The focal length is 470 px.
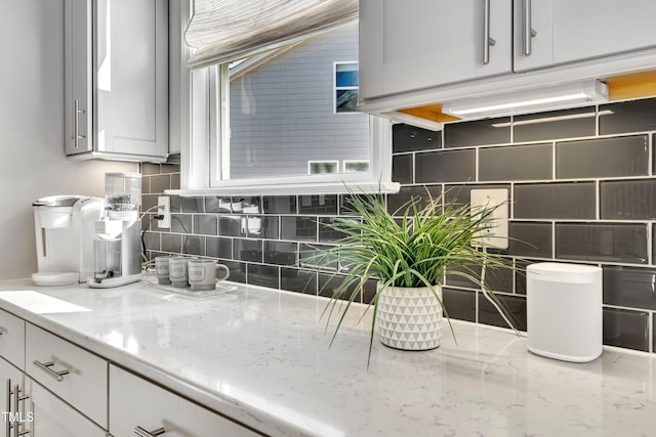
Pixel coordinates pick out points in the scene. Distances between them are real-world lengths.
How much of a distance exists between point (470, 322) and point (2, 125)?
209cm

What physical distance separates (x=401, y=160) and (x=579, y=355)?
2.29ft

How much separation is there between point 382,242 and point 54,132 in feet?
6.15

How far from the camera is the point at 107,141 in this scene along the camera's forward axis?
2014 mm

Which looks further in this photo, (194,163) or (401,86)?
(194,163)

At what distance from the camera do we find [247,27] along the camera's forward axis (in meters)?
1.73

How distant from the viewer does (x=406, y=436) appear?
641 millimetres

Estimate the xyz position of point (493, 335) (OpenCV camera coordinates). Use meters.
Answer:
(0.40, 0.29, 1.14)

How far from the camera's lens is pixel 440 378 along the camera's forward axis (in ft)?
2.84

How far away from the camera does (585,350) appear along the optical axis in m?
0.93

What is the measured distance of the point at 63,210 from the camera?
1.95m

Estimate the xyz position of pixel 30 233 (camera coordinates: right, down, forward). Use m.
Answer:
(-1.37, 0.07, 2.16)

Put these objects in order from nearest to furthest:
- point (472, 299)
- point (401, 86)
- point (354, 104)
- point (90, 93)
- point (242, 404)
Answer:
point (242, 404) < point (401, 86) < point (472, 299) < point (354, 104) < point (90, 93)

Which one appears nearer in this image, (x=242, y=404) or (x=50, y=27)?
(x=242, y=404)

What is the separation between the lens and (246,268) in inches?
72.8

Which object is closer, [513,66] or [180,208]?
[513,66]

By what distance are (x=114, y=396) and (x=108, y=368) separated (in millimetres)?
65

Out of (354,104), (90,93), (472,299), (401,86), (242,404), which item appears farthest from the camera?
(90,93)

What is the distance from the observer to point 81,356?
46.5 inches

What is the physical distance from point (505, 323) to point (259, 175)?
1111mm

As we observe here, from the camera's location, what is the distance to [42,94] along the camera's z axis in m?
2.15

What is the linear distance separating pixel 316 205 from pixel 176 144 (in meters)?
0.91

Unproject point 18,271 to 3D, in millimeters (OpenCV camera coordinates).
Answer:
(-1404, 242, 2127)
